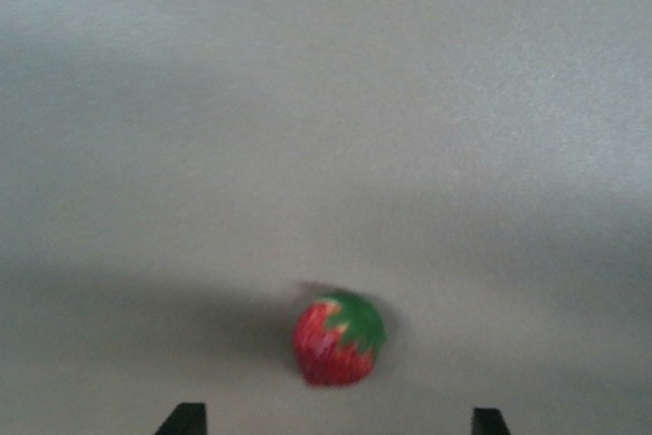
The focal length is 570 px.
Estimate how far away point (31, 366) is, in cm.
20.3
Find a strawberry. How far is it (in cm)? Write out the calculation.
Location: (338, 337)
Endpoints: (339, 291), (339, 385)
Apparent size = 385 − 291 = 94 px
Actual size ≈ 3.2 cm
Distance = focal length × actual size ÷ apparent size = 570 × 3.2 ÷ 94 = 19.4 cm
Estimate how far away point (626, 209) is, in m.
0.208
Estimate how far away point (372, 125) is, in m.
0.194
